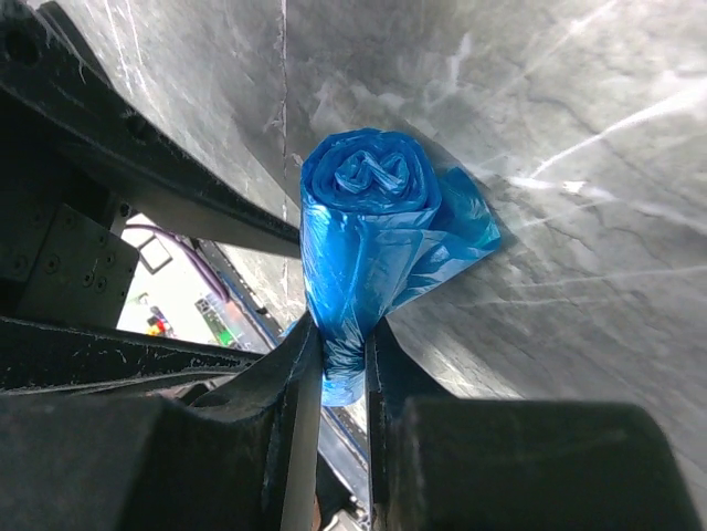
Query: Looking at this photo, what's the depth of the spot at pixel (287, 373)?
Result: 89 millimetres
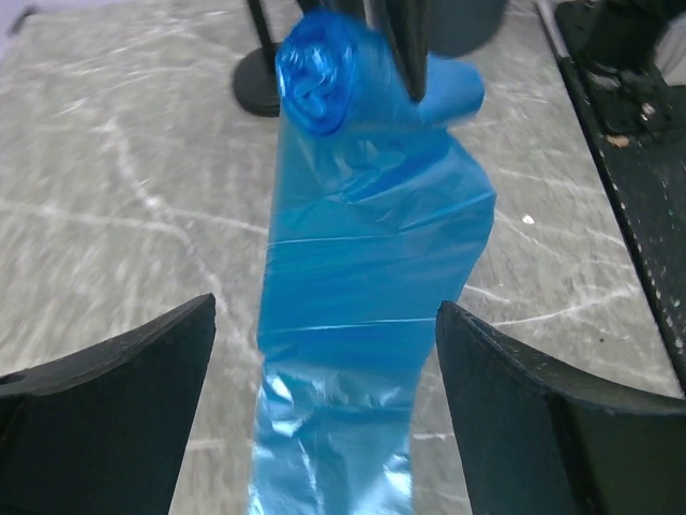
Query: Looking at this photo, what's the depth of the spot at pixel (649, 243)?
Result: 345 millimetres
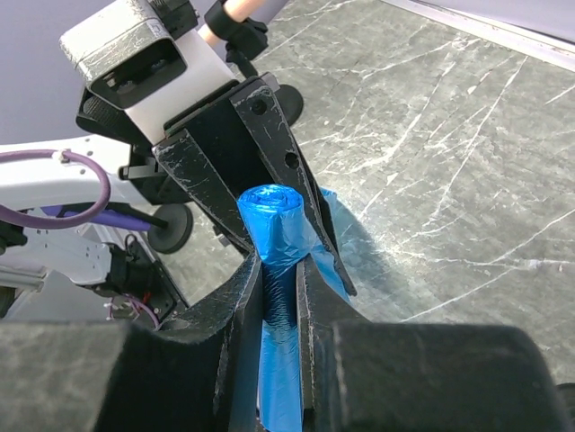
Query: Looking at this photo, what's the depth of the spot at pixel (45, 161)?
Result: 322 millimetres
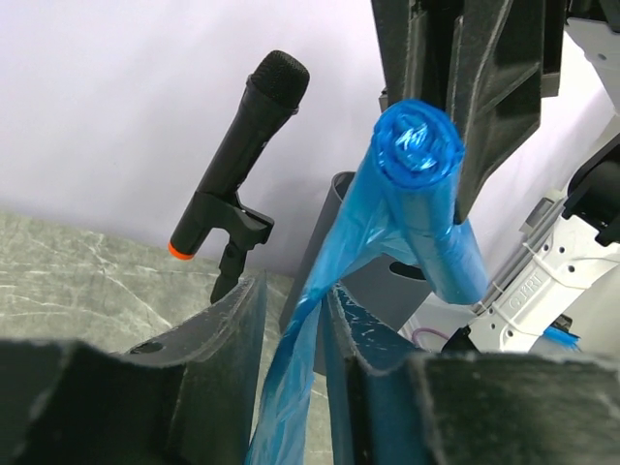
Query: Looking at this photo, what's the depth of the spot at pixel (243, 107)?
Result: 323 millimetres
